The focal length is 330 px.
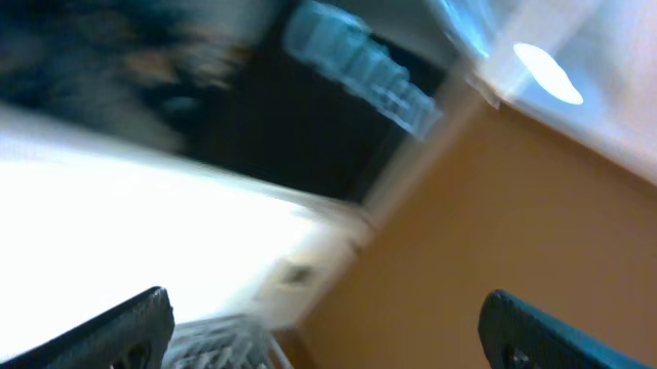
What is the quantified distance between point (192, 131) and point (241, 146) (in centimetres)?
9.1

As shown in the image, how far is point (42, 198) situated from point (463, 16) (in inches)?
30.32

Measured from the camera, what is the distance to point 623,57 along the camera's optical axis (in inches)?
22.68

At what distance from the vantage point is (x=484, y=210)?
2.343 ft

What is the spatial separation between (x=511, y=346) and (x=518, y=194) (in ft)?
2.272

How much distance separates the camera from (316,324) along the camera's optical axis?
3.047ft

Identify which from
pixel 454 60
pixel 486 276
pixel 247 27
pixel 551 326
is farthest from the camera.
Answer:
pixel 454 60

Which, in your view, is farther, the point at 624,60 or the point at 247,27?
the point at 624,60

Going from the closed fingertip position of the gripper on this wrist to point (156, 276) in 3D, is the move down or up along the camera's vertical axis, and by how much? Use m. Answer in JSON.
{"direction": "down", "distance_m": 0.114}

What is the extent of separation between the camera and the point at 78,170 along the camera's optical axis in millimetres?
379

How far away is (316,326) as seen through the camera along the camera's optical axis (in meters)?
0.927

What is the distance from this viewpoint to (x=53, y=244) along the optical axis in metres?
0.400

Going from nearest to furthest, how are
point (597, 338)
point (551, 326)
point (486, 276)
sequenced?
point (551, 326), point (597, 338), point (486, 276)

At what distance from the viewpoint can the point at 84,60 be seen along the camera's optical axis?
1.324ft

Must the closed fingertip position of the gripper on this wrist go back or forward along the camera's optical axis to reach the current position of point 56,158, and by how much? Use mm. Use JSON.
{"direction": "forward", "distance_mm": 272}

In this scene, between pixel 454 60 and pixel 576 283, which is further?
pixel 454 60

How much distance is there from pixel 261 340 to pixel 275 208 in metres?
0.316

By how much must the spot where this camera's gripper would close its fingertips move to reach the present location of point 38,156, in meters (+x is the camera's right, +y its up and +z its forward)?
(-0.308, 0.064, 0.258)

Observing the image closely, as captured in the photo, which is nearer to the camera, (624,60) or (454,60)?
(624,60)

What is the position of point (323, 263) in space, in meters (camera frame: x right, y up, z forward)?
(-0.005, -0.202, 0.840)

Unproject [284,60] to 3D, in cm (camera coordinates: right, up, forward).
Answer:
(-6.7, 20.3, 54.9)

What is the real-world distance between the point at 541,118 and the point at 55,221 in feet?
2.643

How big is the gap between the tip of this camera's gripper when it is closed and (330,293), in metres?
0.868

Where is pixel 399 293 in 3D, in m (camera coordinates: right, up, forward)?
(0.178, -0.264, 0.797)

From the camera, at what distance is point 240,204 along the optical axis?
55.5 centimetres

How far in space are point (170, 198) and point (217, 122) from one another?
148 millimetres

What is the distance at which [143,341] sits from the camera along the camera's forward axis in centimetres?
8.0
